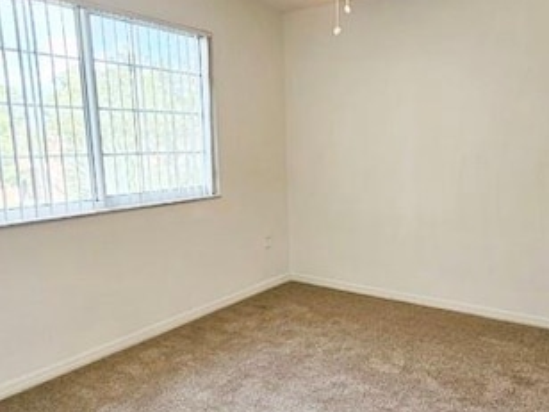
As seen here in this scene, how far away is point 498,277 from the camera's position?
318cm

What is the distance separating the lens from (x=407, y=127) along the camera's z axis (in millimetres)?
3491

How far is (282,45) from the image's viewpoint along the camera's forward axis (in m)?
4.06

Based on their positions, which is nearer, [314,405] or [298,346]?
[314,405]

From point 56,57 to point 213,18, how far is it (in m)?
1.18

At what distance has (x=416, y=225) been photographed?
3.54 m

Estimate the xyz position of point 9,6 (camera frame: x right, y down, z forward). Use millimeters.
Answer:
(-1227, -933, 2492)

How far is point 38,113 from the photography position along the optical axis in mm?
2604

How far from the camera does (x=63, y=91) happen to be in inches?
107

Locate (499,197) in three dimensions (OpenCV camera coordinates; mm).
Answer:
(1530, -56, 3109)

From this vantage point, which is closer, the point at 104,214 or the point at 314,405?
the point at 314,405

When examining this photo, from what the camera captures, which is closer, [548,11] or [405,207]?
[548,11]

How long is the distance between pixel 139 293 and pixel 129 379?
62 centimetres

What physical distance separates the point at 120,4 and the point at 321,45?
5.11 feet

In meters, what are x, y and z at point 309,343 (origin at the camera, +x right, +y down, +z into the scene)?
(0.23, 0.86, 2.97)

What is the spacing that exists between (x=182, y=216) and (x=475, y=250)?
2.05 metres

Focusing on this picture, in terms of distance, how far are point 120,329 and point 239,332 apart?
2.39ft

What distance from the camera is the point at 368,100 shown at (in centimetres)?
366

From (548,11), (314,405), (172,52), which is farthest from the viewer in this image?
(172,52)

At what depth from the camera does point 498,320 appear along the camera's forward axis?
124 inches

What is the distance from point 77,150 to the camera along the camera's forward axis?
2.82m

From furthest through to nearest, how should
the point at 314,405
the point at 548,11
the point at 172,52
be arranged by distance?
the point at 172,52 → the point at 548,11 → the point at 314,405

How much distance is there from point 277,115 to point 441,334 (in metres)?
2.19
